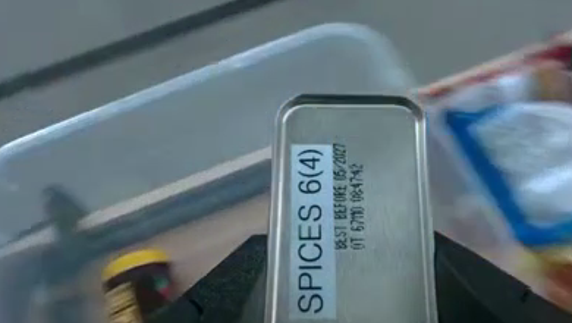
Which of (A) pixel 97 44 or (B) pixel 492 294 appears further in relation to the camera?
(A) pixel 97 44

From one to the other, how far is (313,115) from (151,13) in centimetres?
179.0

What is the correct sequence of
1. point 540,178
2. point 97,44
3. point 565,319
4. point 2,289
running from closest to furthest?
point 565,319 < point 2,289 < point 540,178 < point 97,44

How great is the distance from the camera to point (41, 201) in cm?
29.7

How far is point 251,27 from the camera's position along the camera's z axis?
1646 millimetres

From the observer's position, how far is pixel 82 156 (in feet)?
0.961

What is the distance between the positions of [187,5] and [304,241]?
1.785 m

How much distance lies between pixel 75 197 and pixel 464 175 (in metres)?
0.247

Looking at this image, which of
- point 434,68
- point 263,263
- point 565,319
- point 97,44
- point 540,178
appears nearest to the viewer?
point 565,319

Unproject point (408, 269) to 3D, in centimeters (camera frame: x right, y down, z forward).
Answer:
(2.3, 2.0, 8.8)

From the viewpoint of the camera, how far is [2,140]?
1547 mm

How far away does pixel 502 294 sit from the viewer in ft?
0.239

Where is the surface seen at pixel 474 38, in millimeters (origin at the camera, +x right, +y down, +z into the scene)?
(597, -388, 1497)

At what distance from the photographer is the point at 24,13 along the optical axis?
5.978ft

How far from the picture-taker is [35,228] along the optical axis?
28.9cm

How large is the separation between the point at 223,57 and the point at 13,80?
74.8 centimetres

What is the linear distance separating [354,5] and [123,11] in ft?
2.759

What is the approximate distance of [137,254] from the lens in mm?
350

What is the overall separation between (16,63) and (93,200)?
164.3 centimetres

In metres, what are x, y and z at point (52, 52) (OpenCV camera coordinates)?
(-0.836, -0.390, 1.708)

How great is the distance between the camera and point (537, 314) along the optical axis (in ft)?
0.216

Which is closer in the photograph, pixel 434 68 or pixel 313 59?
pixel 313 59

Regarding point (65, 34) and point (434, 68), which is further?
point (65, 34)
